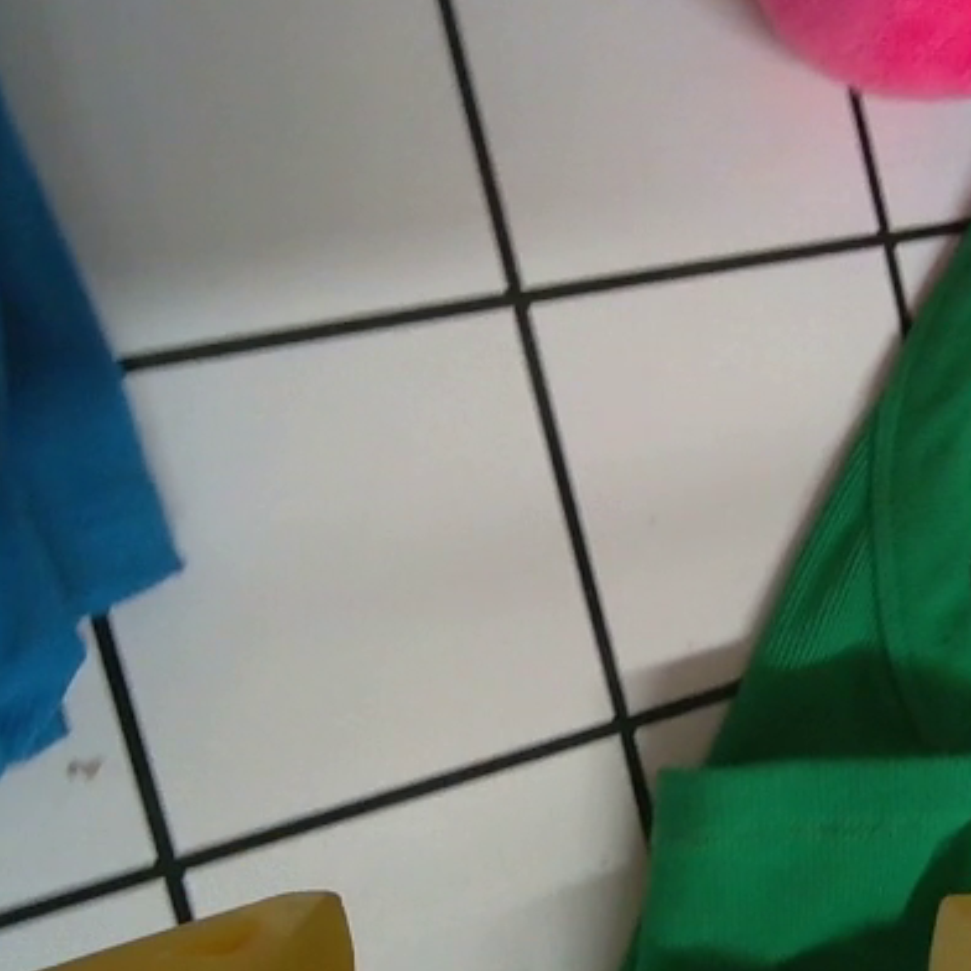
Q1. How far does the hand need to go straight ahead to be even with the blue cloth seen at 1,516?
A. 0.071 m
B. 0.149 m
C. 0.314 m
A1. A

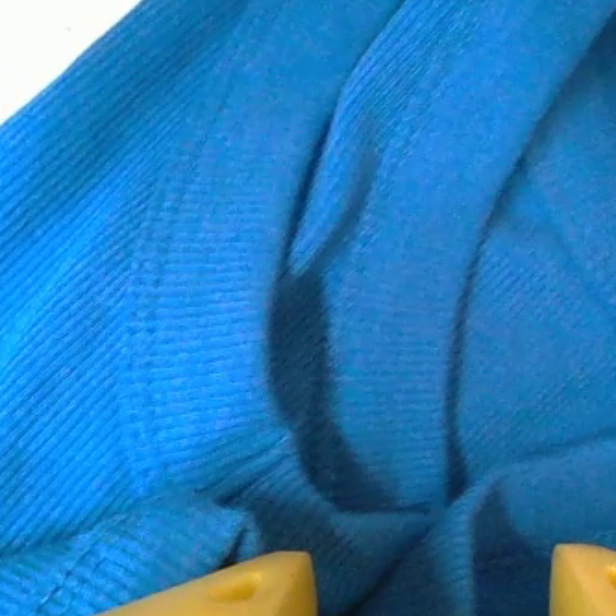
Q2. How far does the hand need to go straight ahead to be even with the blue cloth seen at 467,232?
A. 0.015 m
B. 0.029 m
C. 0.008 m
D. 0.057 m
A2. D

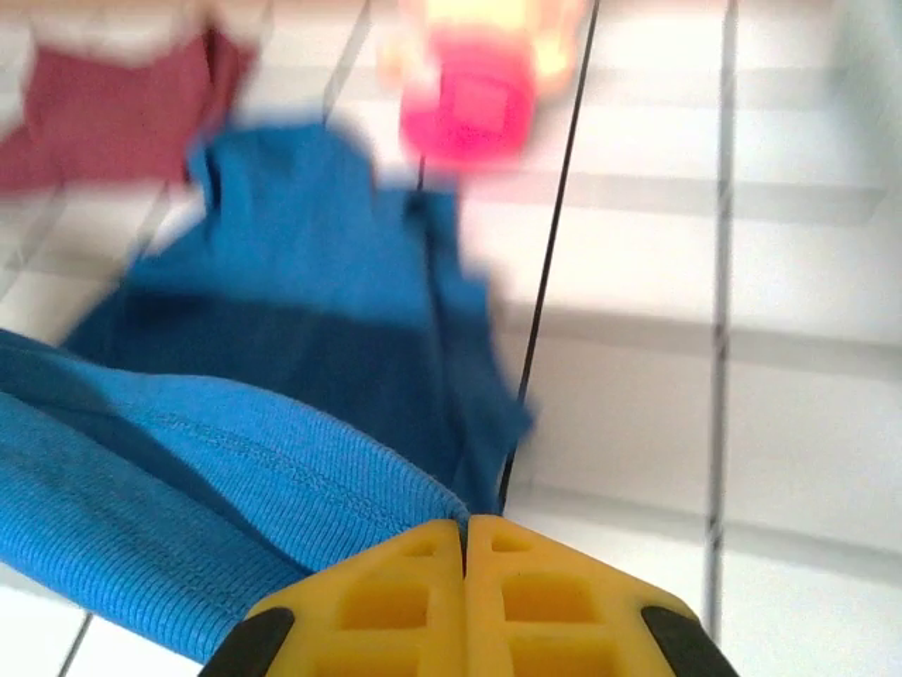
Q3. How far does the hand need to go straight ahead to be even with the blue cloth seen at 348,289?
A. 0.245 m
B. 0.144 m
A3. A

